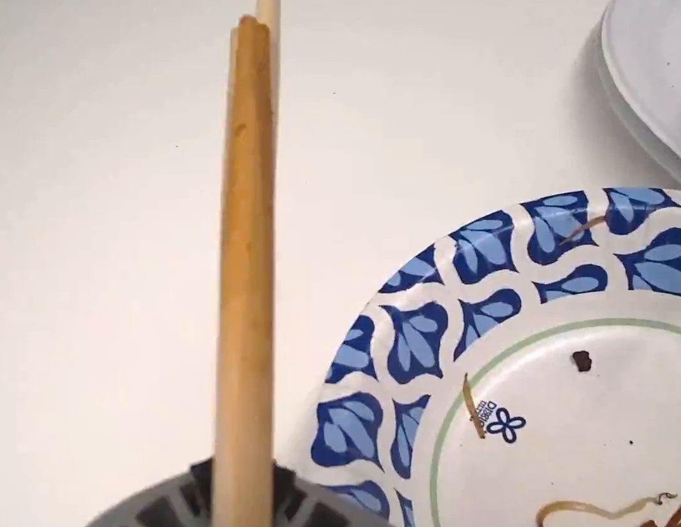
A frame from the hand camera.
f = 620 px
Which sits in front relative to the camera, the surface at (x=127, y=257) or the surface at (x=392, y=9)? Tell me briefly. The surface at (x=127, y=257) is closer.
What depth would a depth sensor at the camera report for the surface at (x=495, y=232)? No need to be exact. Tell me briefly. Estimated at 21 centimetres.
Depth to the surface at (x=68, y=354), please. No need to be exact. Tell me briefly. I'd say 26 centimetres.
distance from camera to the surface at (x=55, y=6)? No need to be exact. Tell me briefly. 52 centimetres or so.
